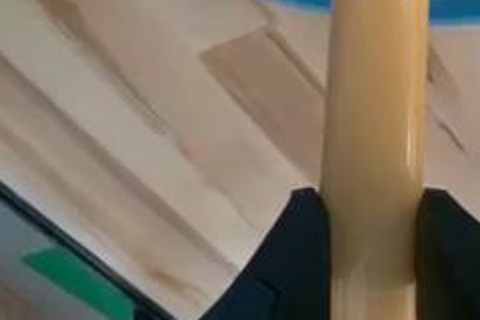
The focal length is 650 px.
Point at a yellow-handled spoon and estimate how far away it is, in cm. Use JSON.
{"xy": [375, 111], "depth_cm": 9.5}
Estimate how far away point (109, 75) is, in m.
0.274
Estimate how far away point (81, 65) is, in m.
0.273
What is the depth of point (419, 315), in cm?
9.2
